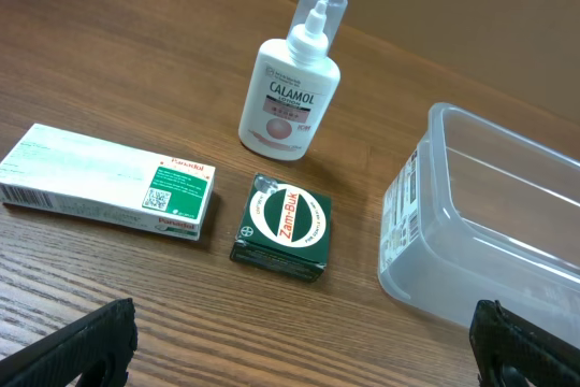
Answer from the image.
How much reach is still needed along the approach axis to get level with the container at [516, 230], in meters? 0.218
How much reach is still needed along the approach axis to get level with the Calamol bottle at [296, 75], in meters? 0.185
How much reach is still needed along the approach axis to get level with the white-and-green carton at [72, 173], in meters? 0.122
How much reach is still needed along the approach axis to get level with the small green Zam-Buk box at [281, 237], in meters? 0.123
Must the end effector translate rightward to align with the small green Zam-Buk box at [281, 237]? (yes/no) No.
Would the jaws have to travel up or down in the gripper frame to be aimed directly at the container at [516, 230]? down
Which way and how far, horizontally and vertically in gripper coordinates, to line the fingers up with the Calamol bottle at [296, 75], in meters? 0.006 to the left, 0.039 up
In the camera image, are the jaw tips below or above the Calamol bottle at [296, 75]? Below.
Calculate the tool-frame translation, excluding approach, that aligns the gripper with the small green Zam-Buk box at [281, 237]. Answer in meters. 0.015 to the left, 0.054 down
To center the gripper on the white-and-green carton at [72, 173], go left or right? left
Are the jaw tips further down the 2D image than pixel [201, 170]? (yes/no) Yes.
